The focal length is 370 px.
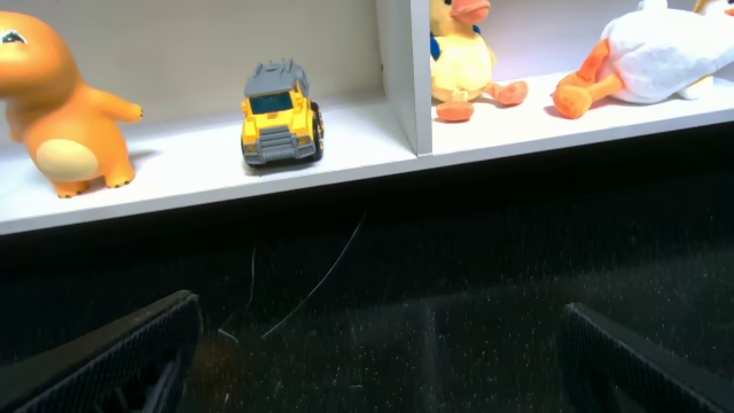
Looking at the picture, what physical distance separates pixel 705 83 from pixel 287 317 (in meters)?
0.413

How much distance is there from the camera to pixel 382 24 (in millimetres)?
380

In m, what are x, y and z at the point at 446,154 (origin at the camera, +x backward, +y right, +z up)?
(-0.309, 0.073, 0.044)

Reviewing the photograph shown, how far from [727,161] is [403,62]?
0.386 metres

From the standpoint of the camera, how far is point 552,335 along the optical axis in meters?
0.254

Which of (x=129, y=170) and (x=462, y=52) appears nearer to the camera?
(x=129, y=170)

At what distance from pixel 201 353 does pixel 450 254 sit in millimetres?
219

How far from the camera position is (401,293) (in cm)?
30.3

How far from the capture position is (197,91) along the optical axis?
1.440 ft

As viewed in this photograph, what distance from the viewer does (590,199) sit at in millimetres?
377

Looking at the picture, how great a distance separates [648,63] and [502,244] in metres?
0.190

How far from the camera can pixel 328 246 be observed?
0.366 metres

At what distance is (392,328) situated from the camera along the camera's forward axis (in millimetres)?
276

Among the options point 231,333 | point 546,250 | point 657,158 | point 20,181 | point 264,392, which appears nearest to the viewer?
point 264,392

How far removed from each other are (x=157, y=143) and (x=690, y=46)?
49.6 centimetres

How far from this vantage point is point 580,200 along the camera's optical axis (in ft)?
1.237

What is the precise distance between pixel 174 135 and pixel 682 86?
49.4 centimetres

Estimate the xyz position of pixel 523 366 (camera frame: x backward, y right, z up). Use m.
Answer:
(-0.238, 0.106, -0.102)

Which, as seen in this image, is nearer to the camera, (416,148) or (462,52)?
(416,148)

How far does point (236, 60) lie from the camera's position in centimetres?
42.3

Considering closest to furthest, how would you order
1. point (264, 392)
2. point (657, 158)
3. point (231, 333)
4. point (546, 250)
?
point (264, 392)
point (231, 333)
point (546, 250)
point (657, 158)

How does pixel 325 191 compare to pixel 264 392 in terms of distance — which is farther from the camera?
pixel 325 191

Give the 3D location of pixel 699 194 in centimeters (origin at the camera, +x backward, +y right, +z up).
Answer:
(-36.1, 33.3, 1.3)
